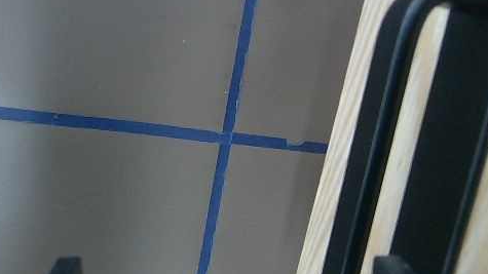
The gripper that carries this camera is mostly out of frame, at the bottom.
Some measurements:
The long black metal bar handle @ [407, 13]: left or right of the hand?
Right
